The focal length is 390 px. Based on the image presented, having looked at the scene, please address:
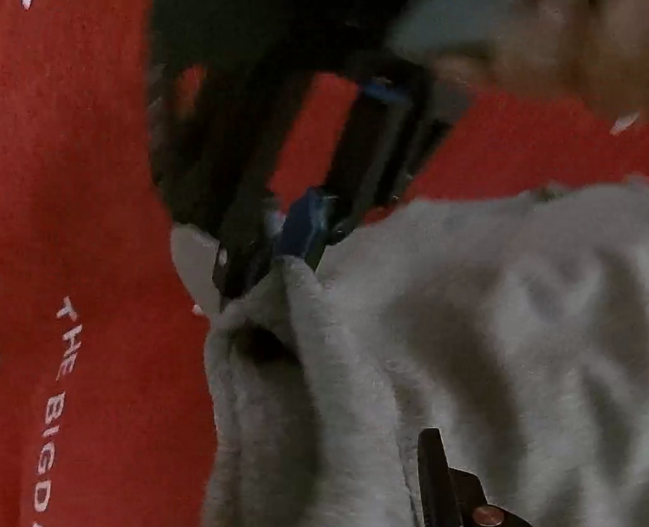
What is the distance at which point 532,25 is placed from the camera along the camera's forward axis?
0.059 metres

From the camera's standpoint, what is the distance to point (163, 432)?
23.9cm

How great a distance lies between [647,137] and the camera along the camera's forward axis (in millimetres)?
276

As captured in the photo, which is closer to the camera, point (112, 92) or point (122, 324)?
point (112, 92)

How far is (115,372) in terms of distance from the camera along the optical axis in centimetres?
29.6

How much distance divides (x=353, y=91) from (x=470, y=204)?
138 mm

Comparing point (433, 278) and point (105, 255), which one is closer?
point (433, 278)

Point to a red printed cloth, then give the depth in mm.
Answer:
[87, 205], 285 mm

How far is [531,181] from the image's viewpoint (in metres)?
0.313

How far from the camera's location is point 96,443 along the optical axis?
249 millimetres

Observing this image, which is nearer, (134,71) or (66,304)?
(134,71)

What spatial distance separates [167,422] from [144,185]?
7.00 inches

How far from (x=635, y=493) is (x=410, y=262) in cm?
21.2

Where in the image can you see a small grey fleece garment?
(544, 363)

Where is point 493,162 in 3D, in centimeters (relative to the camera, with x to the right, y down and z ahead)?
(13.7, -9.1, 30.1)

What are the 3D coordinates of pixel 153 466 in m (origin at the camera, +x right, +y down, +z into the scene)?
(-0.122, 0.129, 0.222)

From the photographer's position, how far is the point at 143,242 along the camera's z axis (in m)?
0.315

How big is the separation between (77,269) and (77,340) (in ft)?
0.267

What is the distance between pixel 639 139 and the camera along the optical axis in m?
0.279
